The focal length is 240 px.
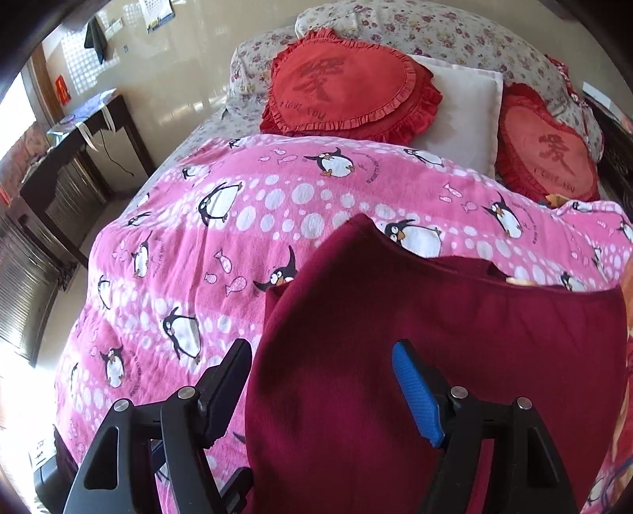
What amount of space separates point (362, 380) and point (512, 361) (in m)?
0.112

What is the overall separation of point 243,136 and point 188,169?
0.205 m

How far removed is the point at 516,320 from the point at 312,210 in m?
0.187

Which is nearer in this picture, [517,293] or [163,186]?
[517,293]

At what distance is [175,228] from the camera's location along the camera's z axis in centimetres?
22.9

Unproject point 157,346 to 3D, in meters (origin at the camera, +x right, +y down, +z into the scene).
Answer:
(-0.162, 0.066, 0.202)

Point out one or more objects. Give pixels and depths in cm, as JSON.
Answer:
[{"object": "pink penguin blanket", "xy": [189, 253], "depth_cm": 21.1}]

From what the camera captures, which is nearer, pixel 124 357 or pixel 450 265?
pixel 450 265

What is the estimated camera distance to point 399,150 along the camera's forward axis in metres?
0.247

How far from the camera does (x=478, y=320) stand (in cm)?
14.0

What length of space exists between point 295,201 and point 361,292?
0.107m

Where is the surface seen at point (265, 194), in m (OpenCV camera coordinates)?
(-0.048, -0.078, 0.209)

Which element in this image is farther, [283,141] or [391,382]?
[283,141]

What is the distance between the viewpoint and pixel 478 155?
1.364ft

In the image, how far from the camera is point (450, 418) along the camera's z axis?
61 millimetres

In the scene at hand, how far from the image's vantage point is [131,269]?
8.99 inches

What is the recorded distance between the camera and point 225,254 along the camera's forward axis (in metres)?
0.202

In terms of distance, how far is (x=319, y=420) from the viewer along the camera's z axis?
0.405 ft
